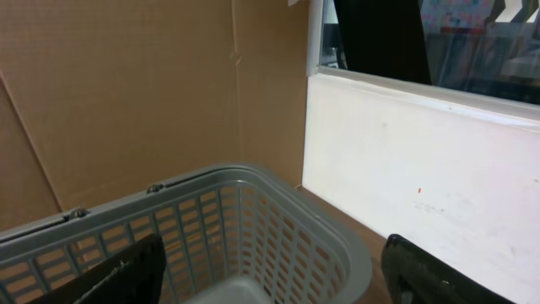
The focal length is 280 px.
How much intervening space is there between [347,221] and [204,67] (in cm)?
53.3

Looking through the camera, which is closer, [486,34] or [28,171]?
[28,171]

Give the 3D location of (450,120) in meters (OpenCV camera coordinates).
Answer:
(0.334, -0.060, 0.509)

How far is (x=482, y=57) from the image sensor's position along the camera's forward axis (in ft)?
1.557

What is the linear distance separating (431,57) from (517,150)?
0.730 ft

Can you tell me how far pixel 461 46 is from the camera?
1.613ft

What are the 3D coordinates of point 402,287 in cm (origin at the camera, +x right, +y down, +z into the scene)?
(4.0, 4.1, 8.3)

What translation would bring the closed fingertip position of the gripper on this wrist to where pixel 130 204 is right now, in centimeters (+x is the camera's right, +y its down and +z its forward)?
(-19.7, 4.0, 28.7)

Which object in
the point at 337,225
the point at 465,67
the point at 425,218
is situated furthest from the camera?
the point at 425,218

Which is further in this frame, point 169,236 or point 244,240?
point 244,240

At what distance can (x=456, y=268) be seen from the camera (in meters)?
0.572

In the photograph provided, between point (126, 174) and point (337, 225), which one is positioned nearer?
point (337, 225)

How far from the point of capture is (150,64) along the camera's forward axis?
0.482 metres

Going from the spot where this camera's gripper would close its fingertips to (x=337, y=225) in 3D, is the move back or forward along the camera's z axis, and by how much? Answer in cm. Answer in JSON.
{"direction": "forward", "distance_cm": 23.7}

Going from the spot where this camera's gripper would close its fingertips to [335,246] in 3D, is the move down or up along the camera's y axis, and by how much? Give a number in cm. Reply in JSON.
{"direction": "down", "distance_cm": 7.6}

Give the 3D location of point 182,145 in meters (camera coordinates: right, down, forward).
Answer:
(-0.188, -0.014, 0.577)

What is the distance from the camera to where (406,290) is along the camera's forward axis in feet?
0.269

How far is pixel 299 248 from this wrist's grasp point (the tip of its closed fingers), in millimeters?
321

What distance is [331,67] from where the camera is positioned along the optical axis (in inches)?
28.22

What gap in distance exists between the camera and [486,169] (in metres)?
0.484

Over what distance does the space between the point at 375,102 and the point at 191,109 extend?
401mm

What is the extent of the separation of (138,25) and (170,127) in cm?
18.9

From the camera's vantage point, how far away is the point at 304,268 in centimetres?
38.6

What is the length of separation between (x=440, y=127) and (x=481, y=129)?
0.216 feet

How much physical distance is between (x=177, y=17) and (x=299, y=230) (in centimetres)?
41.7

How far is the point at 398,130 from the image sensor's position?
23.17 inches

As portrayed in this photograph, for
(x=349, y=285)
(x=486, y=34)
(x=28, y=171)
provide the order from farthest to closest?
(x=486, y=34)
(x=28, y=171)
(x=349, y=285)
